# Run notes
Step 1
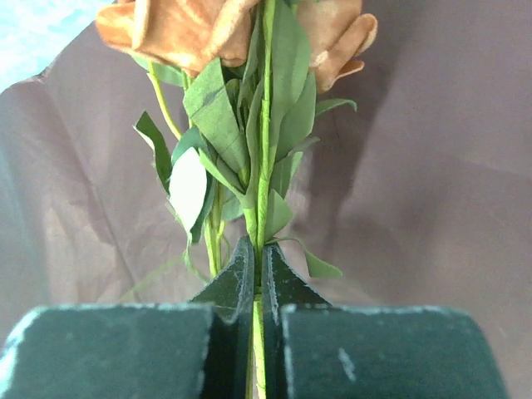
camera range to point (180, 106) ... 8 inches
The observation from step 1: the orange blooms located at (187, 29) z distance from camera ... 4 inches
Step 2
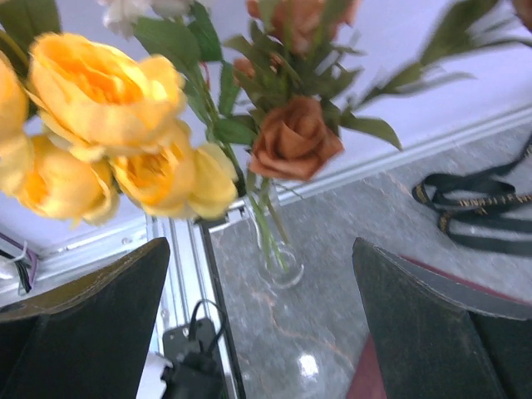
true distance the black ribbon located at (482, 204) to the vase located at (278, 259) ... 12 inches
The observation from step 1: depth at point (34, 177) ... 10 inches
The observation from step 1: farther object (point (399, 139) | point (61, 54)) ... point (61, 54)
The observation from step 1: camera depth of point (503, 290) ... 6 inches
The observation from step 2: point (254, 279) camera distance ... 19 inches
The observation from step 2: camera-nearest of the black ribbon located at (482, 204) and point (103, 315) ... point (103, 315)
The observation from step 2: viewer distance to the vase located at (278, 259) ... 19 inches
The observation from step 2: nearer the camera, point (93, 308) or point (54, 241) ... point (93, 308)
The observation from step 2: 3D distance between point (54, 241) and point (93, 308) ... 23 inches
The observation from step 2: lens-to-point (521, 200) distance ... 19 inches
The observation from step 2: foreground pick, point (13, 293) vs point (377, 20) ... point (377, 20)
